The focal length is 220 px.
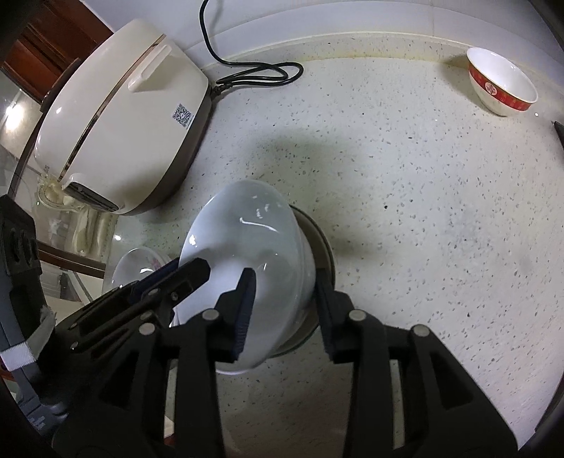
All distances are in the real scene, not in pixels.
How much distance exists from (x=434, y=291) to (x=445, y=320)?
2.6cm

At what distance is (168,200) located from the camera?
0.887 ft

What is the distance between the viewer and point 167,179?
22.9cm

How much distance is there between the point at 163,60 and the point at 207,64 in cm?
14.5

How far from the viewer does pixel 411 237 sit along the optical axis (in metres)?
0.149

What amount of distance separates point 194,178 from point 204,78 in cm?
16.1

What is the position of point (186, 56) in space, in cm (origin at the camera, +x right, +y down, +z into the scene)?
(-14.0, -23.6, 21.8)

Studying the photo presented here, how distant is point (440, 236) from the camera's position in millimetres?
140

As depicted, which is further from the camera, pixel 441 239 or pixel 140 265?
pixel 140 265

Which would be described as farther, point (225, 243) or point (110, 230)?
point (110, 230)

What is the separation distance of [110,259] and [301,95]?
412mm

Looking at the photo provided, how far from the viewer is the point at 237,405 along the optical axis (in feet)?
0.486

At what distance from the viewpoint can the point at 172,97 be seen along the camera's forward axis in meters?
0.202

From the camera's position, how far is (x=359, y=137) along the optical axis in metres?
0.195

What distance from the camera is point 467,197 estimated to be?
13.8cm

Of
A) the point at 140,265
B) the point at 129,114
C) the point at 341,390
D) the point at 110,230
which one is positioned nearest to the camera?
the point at 341,390

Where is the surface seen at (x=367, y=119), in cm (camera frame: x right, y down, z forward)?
(8.6, -10.8, 19.8)

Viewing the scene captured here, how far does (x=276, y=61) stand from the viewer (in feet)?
0.869

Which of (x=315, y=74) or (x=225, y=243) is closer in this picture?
(x=225, y=243)

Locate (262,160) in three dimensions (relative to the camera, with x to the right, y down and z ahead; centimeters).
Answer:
(-2.4, -6.7, 22.8)

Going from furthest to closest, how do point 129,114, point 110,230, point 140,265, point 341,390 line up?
point 110,230 > point 140,265 > point 129,114 > point 341,390

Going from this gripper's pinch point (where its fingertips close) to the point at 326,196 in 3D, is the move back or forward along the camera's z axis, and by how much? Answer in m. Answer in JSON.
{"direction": "forward", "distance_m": 0.057}

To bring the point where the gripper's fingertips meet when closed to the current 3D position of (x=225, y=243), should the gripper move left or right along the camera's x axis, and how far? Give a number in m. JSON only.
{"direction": "left", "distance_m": 0.043}

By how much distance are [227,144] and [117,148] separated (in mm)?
139

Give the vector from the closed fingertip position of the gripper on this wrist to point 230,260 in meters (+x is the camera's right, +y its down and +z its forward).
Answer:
(-0.040, -0.009, 0.021)

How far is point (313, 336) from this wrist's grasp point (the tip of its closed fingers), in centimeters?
6.0

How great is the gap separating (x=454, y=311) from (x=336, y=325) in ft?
0.388
